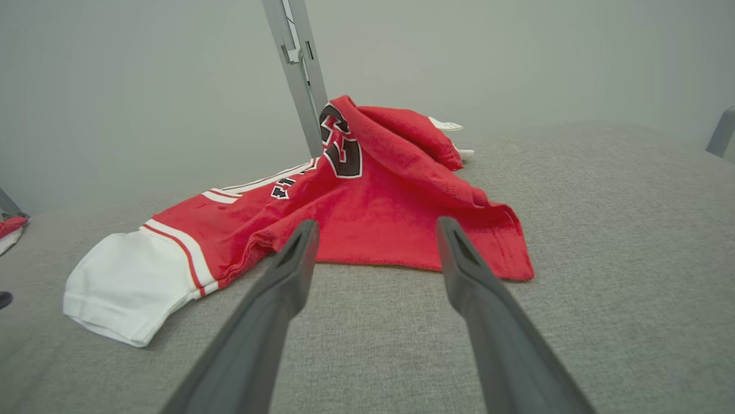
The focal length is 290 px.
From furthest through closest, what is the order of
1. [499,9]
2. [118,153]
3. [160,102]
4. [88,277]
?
[118,153] → [160,102] → [499,9] → [88,277]

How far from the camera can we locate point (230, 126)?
0.71 metres

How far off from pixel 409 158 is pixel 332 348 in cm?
15.4

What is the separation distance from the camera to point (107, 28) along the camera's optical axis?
0.59m

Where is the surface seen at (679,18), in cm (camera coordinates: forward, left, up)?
(54.2, -62.4, 37.8)

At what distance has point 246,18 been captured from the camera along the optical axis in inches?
22.85

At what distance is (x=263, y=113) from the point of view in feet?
2.26

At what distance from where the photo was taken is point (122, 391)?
0.605 feet

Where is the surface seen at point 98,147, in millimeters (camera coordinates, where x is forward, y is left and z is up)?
(748, 710, 158)

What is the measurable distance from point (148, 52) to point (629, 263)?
86.5cm

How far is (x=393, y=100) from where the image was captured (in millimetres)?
663

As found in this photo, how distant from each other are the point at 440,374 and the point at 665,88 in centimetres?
85.0

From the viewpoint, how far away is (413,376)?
0.17m

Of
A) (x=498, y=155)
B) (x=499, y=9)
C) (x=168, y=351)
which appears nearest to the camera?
(x=168, y=351)

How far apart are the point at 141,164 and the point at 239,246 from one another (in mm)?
737

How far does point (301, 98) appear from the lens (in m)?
0.67

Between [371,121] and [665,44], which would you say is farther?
[665,44]

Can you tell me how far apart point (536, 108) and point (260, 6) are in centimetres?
62.8

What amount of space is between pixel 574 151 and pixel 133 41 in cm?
84.0

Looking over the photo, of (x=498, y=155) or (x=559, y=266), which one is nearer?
(x=559, y=266)

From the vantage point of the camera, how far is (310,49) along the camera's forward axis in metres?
0.61

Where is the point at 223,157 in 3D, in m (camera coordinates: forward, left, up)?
(0.756, 0.373, 0.127)
